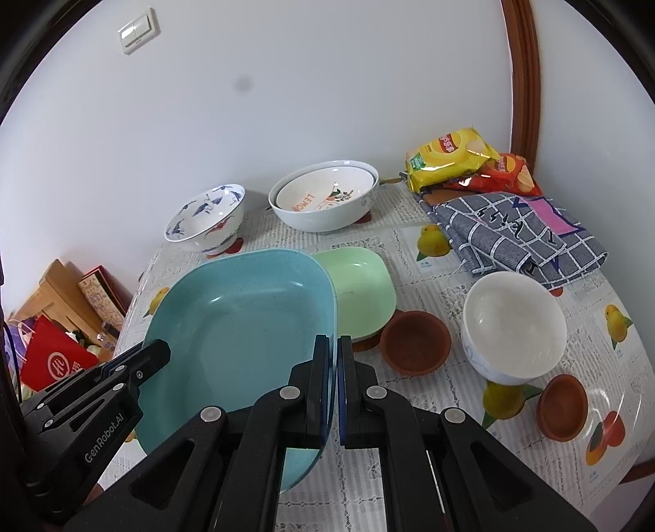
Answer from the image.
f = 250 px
depth reading for the spot at pixel <455, 114> - 17.0 in
larger camera distance the spot at pixel <281, 324> or the spot at pixel <362, 294> - the spot at pixel <362, 294>
spatial distance the spot at pixel <300, 144> to the spot at pixel <455, 114> - 14.1 in
more distant of the spot at pixel <187, 143> / the spot at pixel <477, 296> - the spot at pixel <187, 143>
